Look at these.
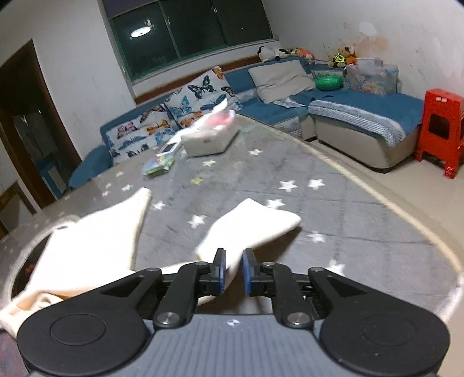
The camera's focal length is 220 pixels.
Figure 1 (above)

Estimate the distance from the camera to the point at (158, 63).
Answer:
about 2415 millimeters
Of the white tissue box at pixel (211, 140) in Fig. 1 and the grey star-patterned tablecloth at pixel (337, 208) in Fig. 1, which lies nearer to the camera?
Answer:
the grey star-patterned tablecloth
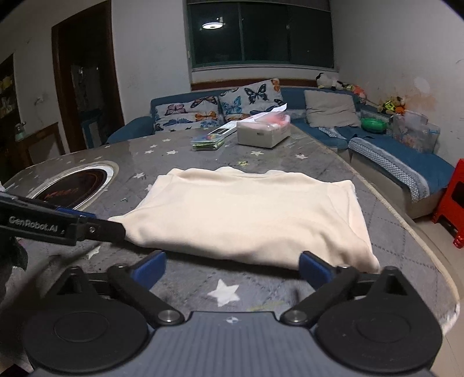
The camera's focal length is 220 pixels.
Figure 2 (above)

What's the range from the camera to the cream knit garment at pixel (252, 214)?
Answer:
about 213 millimeters
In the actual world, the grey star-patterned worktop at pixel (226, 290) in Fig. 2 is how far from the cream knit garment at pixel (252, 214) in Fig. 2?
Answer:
about 79 millimeters
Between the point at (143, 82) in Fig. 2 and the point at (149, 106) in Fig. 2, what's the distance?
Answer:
about 277 millimeters
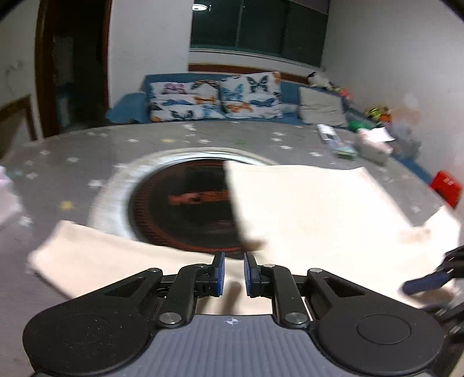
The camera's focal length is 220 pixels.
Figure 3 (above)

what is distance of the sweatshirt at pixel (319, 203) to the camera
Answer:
about 289 millimeters
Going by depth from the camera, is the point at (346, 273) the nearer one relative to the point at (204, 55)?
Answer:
yes
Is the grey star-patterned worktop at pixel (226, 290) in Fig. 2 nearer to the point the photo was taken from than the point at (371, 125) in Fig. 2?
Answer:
yes
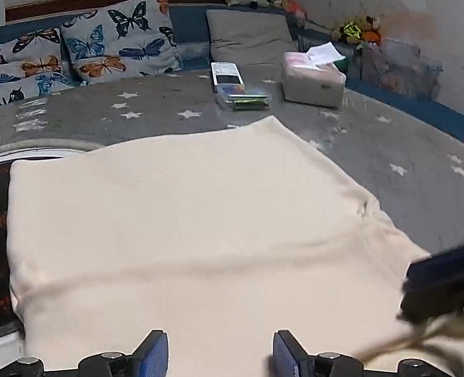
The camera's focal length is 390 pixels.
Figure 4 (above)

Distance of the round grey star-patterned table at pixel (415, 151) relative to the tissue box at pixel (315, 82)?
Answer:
about 177 millimeters
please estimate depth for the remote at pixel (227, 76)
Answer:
about 610 millimeters
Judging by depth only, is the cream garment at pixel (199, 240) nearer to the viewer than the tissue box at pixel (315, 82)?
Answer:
yes
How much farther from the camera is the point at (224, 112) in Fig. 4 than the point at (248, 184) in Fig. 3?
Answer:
177 millimeters
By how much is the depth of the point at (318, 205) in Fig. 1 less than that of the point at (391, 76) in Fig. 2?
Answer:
1268 millimeters
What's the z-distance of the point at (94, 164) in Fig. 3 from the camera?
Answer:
about 330 millimeters
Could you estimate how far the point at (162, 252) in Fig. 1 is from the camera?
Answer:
about 253 millimeters
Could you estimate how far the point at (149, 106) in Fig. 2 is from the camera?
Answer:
about 2011 millimeters
